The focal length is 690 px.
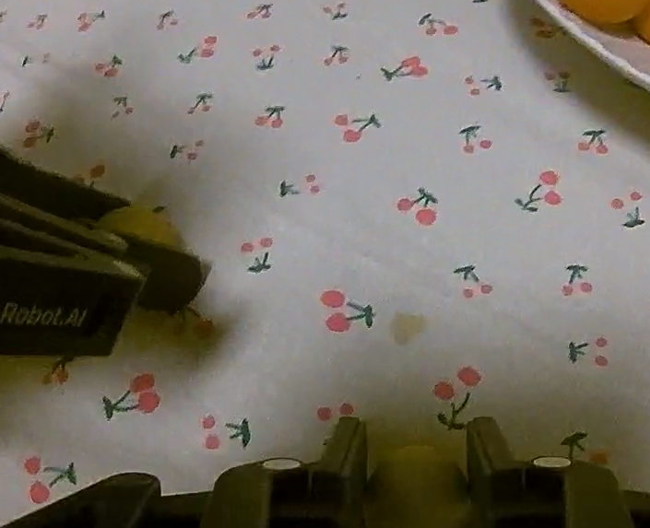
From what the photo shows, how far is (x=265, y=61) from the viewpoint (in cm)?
26.5

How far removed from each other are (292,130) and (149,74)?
7.3cm

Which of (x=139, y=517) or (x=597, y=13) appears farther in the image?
(x=597, y=13)

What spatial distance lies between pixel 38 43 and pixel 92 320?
218 mm

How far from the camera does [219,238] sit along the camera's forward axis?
0.718ft

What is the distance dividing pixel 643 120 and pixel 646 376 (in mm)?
104

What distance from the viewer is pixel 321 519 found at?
9.5 cm

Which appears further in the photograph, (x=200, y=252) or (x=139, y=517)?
(x=200, y=252)

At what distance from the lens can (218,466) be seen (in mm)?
178

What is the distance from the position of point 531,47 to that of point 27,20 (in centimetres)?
23.9

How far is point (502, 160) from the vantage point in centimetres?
22.5

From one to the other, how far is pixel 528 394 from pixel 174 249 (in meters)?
0.10

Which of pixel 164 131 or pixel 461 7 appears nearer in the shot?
pixel 164 131

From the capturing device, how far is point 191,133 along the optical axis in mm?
246

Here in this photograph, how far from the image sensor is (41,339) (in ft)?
0.39

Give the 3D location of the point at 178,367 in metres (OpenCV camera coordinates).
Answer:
(-0.043, 0.030, 0.195)

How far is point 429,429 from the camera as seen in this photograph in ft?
0.58

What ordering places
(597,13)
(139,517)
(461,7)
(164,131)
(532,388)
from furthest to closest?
(461,7) > (164,131) > (597,13) > (532,388) > (139,517)

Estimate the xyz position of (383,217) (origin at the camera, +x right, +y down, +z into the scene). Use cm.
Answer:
(1.8, -1.5, 21.7)

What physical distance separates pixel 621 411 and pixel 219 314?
11.9 cm

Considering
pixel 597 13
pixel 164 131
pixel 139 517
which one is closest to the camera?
pixel 139 517

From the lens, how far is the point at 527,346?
0.19m

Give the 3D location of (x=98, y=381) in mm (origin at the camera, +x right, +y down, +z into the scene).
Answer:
(-68, 34, 195)
